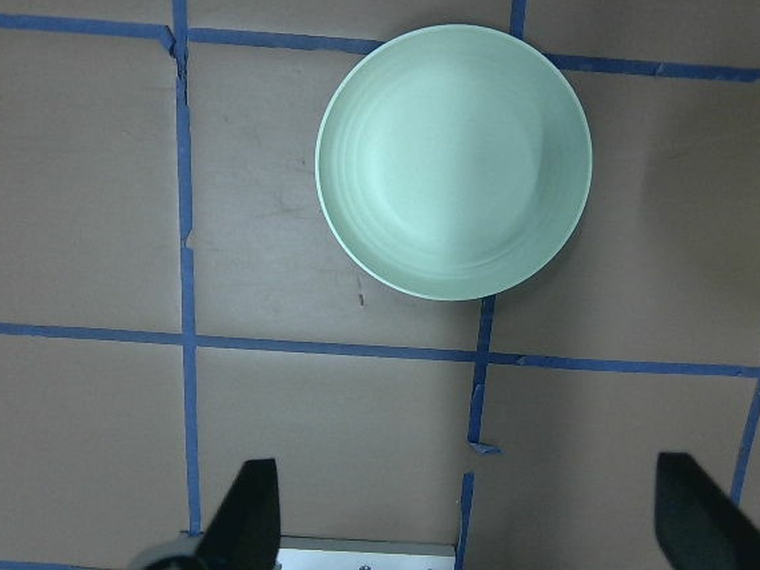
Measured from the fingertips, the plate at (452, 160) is 0.33 m away.
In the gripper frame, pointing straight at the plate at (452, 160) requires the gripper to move up.
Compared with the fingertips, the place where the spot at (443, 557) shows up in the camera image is lower.
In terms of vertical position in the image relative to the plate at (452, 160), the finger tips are further down.
